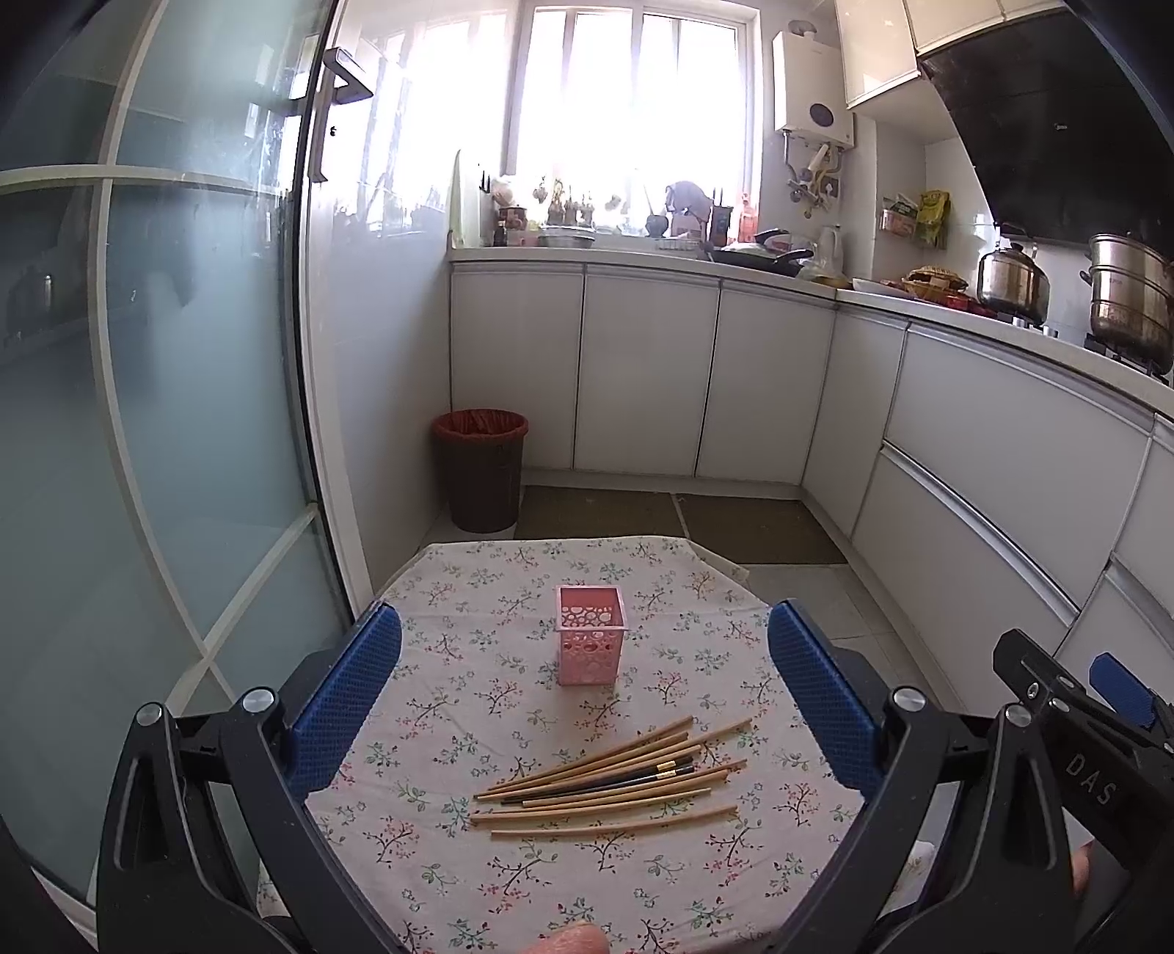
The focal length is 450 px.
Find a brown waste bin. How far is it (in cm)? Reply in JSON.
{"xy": [478, 445], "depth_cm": 113.3}
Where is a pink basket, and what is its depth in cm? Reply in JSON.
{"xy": [580, 657], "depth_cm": 48.5}
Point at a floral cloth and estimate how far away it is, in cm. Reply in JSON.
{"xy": [470, 710], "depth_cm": 45.8}
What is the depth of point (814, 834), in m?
0.309
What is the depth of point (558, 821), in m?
0.343
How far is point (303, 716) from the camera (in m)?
0.065
